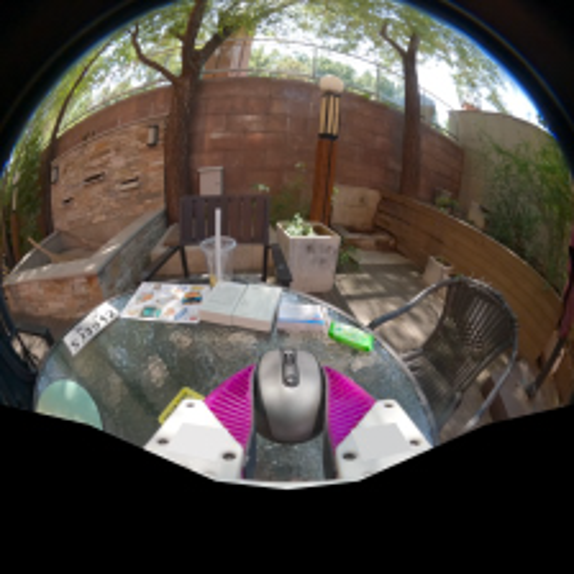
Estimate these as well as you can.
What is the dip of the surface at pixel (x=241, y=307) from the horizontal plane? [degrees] about 2 deg
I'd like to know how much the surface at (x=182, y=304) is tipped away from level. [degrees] about 0 deg
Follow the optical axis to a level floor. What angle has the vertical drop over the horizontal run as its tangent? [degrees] about 32 deg
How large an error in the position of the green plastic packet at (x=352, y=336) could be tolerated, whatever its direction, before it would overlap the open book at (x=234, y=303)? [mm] about 108 mm
